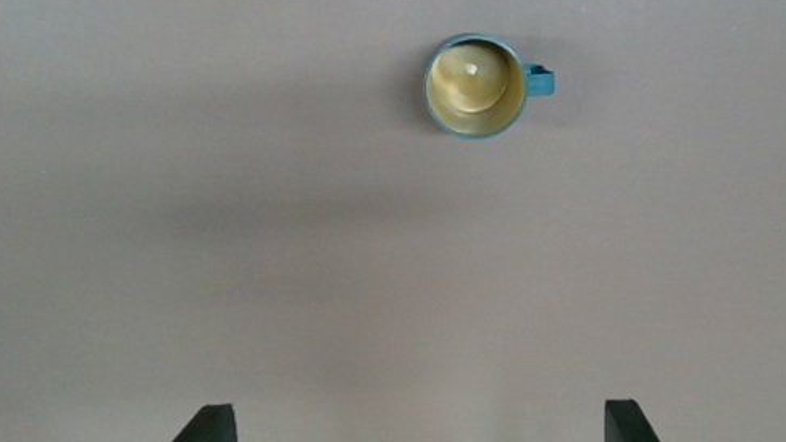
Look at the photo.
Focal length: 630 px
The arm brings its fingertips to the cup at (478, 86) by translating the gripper 3 cm right, 10 cm up and 43 cm forward.
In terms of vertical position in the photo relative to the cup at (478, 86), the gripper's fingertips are further down.
